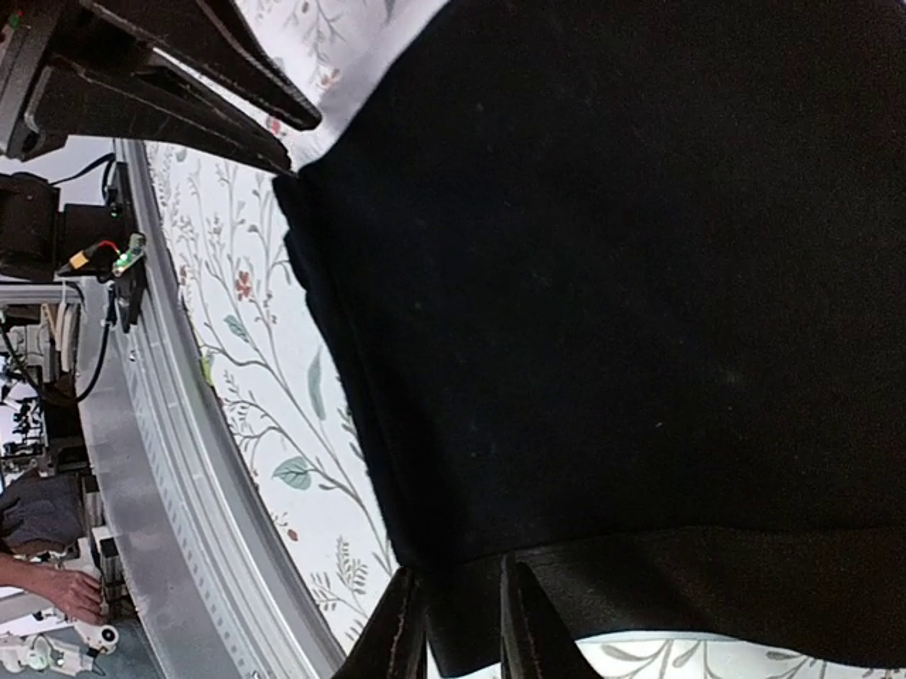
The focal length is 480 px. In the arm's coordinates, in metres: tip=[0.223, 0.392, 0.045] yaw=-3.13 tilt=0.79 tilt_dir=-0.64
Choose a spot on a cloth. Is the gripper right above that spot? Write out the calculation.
Cloth: at (596, 244)
Where the gripper would land: (532, 538)
Gap right in the picture ≈ 0.020 m
Gap up in the picture ≈ 0.072 m
Picture right, in the arm's axes = (cos(yaw), sin(yaw)) = (cos(-3.13), sin(-3.13)) = (-1.000, -0.012)
Picture up, in the arm's axes = (-sin(yaw), cos(yaw)) = (0.012, -1.000)
Move = gap right × picture right + gap up × picture up = 0.020 × (-1.000, -0.012) + 0.072 × (0.012, -1.000) = (-0.019, -0.072) m
Target = tip + move = (0.223, 0.392) + (-0.019, -0.072) = (0.204, 0.320) m
Distance to move = √((-0.019)² + (-0.072)²) = 0.074 m
Lined up (within 0.02 m)? 0.074 ≥ 0.02, so no
